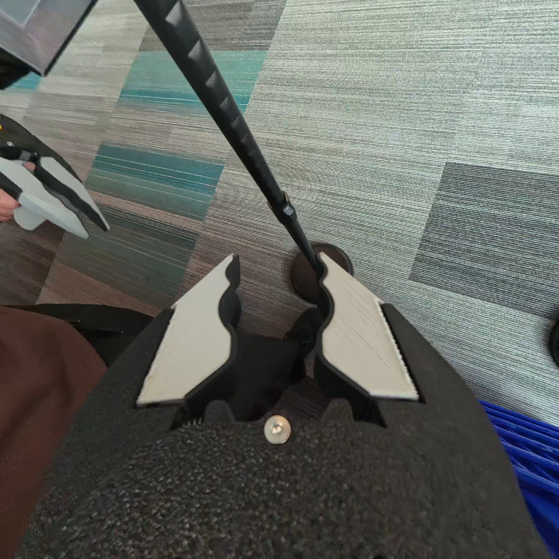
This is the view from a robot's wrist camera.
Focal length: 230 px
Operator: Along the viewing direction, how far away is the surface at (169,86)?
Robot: Close to 134.1 cm.
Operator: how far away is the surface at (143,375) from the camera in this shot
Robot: Depth: 6.7 cm.
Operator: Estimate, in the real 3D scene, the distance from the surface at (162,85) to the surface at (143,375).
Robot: Roughly 184.4 cm in a straight line.
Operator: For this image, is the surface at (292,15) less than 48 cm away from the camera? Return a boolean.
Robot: false
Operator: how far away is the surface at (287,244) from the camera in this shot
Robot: 99.3 cm.
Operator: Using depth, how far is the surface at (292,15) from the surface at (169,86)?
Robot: Just about 74.5 cm.
